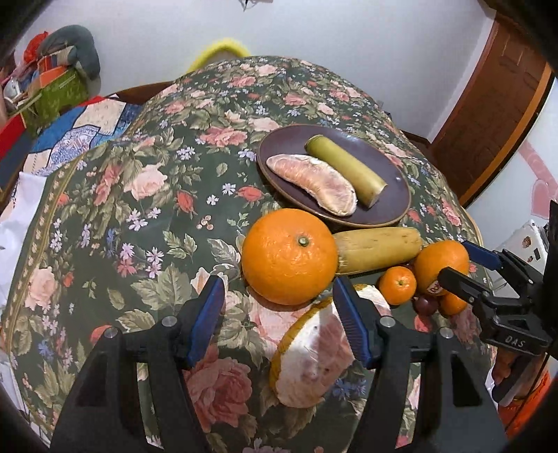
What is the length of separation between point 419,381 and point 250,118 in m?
0.396

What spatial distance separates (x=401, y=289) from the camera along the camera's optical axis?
0.147m

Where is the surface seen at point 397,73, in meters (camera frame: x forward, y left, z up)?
(1.199, -0.941, 1.212)

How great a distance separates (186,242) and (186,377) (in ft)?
0.324

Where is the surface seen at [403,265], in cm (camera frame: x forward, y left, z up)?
(18.1, -12.0, -3.9)

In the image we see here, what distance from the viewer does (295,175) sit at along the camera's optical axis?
0.696 feet

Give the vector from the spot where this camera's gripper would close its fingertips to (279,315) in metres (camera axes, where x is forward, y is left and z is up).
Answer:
(0.009, 0.000, -0.028)

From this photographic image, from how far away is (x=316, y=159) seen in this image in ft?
0.723

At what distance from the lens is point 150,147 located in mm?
195

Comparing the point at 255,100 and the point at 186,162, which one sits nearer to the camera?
the point at 186,162

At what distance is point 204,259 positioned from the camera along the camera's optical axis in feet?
0.494

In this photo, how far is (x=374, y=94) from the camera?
54.77 inches

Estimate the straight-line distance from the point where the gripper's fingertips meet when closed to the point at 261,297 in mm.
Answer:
26

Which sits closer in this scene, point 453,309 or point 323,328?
point 323,328

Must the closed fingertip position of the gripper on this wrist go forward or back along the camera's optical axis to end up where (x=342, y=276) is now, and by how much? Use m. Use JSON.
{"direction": "back", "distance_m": 0.022}

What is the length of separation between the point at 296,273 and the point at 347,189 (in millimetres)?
115

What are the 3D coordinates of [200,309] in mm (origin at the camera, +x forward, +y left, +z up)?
(83, 34, -37)

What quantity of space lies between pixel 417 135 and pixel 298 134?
2280 millimetres

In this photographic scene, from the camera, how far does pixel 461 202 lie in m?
1.014

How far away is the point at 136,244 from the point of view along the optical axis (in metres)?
0.133

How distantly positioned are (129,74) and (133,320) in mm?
1556

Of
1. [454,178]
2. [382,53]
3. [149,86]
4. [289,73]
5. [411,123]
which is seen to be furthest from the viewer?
[411,123]

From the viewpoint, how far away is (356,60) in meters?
1.124

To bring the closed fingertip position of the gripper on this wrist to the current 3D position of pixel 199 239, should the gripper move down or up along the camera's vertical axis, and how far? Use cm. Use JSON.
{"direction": "up", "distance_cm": 2.3}

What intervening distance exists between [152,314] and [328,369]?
0.114 meters

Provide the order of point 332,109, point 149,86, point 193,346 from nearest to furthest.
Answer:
point 193,346
point 332,109
point 149,86
